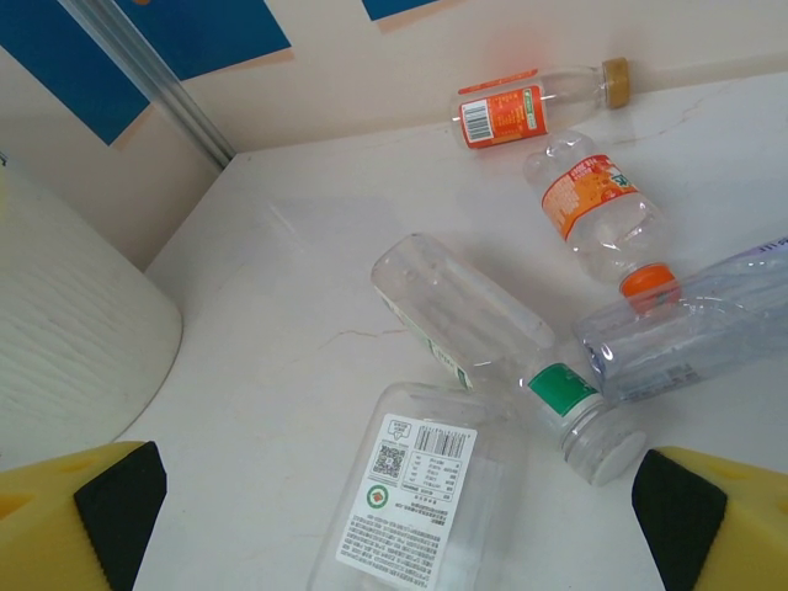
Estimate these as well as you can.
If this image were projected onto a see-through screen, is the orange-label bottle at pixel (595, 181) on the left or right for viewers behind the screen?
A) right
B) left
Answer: B
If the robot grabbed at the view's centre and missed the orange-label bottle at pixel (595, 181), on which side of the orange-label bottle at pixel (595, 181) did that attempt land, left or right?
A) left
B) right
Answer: A
